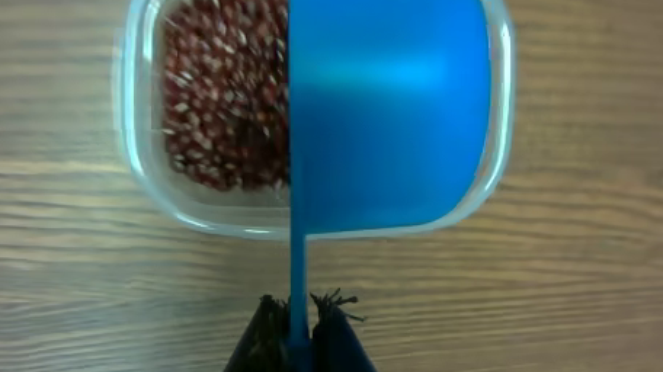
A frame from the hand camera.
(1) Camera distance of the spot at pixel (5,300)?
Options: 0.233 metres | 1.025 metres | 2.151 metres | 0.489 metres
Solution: 0.233 metres
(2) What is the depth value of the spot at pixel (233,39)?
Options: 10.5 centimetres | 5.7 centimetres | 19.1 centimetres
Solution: 19.1 centimetres
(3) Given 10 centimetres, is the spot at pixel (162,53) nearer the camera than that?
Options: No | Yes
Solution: No
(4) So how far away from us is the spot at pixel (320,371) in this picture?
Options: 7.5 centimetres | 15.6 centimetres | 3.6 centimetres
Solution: 7.5 centimetres
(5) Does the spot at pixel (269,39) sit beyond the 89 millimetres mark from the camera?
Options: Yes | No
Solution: Yes
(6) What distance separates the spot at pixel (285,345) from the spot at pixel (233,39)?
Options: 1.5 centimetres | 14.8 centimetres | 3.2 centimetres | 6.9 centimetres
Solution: 14.8 centimetres
